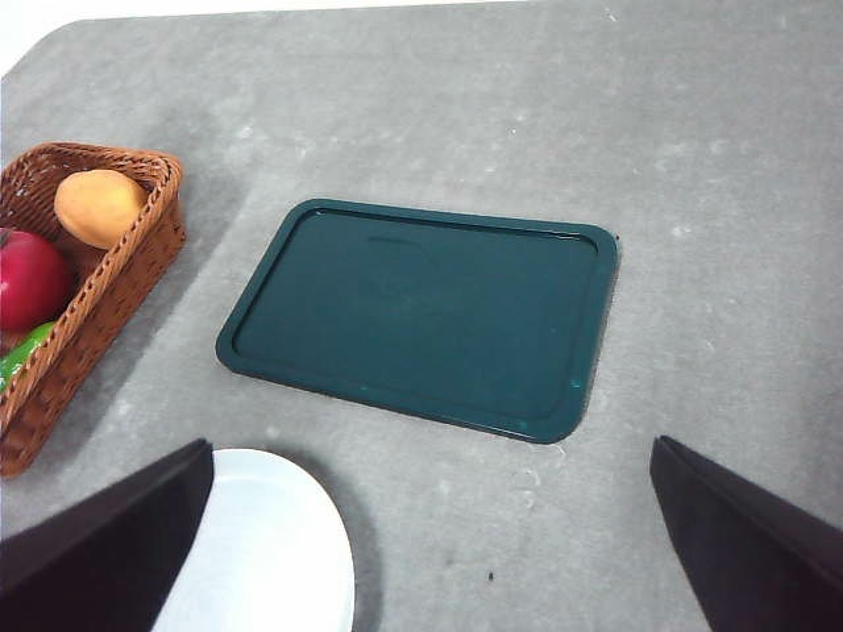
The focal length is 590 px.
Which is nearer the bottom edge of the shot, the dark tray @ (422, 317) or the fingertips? The fingertips
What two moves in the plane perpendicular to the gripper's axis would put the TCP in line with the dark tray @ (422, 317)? Left 0.7 centimetres, then down 8.1 centimetres
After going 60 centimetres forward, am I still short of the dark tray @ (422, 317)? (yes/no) No
